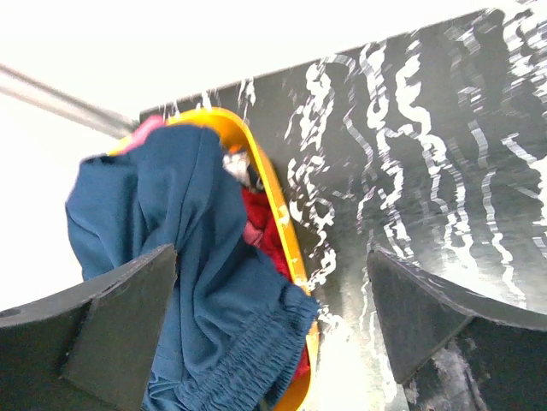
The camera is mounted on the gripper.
Let me check the distance from the tabletop at pixel (427, 154) to pixel (69, 221). Roughly 37.2 cm
Tell me if the blue garment at pixel (197, 241) is farther away than the tabletop at pixel (427, 154). Write 1 for yes and 0 for no. 0
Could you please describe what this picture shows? Two dark gripper fingers are seen above a yellow-rimmed container holding dark blue fabric and some red items, next to a black surface with white marble-like veins.
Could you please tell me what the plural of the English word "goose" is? The plural of "goose" is "geese".
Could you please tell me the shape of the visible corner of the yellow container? Smoothly rounded
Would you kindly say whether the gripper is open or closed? The gripper is open, with a wide gap between its two fingers.
Does pixel (497, 203) appear closer to the camera than pixel (313, 299) in this picture? Write 1 for yes and 0 for no. 0
